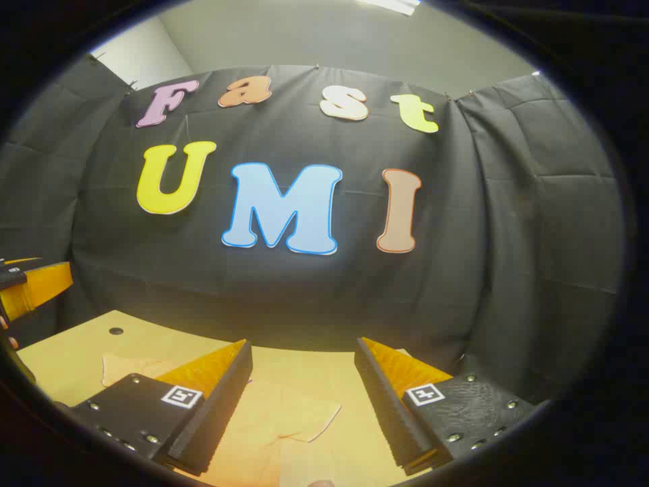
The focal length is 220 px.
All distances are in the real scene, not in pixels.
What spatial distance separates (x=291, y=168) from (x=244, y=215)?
132 millimetres

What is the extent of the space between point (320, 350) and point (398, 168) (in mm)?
487

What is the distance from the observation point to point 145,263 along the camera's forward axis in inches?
15.25

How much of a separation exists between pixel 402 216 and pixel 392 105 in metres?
0.259

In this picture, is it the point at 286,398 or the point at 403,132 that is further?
the point at 403,132

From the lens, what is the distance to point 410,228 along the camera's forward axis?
421 mm

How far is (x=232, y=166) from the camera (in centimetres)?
34.6

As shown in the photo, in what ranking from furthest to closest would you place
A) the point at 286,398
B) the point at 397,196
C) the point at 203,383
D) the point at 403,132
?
the point at 397,196 > the point at 403,132 > the point at 286,398 > the point at 203,383

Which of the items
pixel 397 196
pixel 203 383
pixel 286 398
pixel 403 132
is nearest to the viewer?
pixel 203 383

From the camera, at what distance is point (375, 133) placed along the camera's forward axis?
1.097ft

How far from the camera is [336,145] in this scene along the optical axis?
1.119ft

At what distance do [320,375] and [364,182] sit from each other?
43.0 centimetres

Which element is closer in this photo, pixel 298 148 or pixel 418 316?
pixel 298 148

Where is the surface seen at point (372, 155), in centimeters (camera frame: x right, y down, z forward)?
(9.4, -18.5, 36.6)

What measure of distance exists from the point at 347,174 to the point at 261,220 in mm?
187

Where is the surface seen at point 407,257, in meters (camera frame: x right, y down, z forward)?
(0.177, 0.032, 0.430)

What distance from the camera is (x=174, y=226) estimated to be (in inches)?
14.75

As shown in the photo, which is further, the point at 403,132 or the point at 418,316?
the point at 418,316

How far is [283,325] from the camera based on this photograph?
17.11 inches

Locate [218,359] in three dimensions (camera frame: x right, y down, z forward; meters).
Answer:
(-0.060, 0.077, 0.096)

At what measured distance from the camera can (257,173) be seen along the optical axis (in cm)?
35.6

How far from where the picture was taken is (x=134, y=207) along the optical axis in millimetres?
343

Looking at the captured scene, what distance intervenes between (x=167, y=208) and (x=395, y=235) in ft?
1.533
